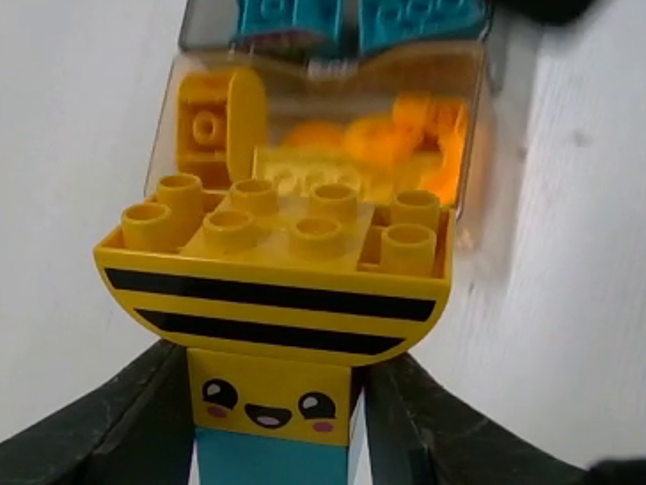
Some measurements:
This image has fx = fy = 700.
(1) Need to know if the surface at (478, 274) is further from the camera than the surface at (112, 178). (Y/N)
Solution: N
(2) Distance from camera to the surface at (558, 95): does it exceed 19 centimetres? (Y/N)
Solution: Y
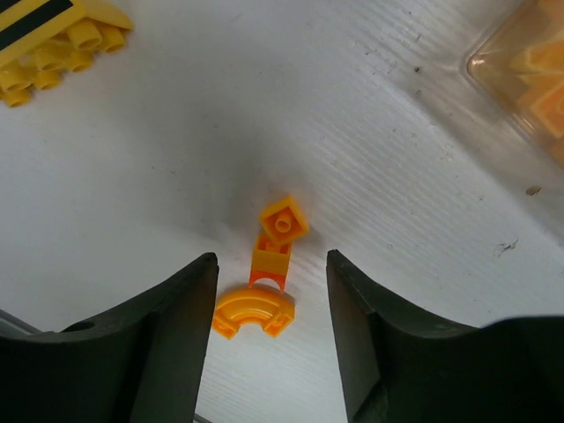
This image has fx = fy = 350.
(3) Need to know if the surface at (100, 162) is further from the camera than the surface at (360, 341). (Y/N)
Solution: Y
(4) Distance from camera to the surface at (349, 336): does it exceed 5.6 centimetres? (Y/N)
Solution: Y
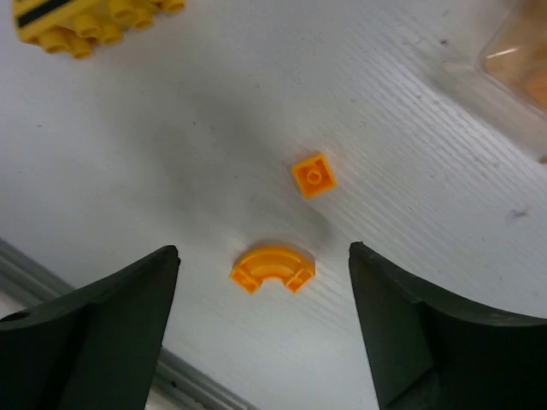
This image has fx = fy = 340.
(5) Need to know if the surface at (79, 246) is further from the camera than the surface at (509, 337). (Y/N)
Solution: Y
(6) Distance from camera to the surface at (407, 108): does it exceed 9 centimetres? (Y/N)
Solution: Y
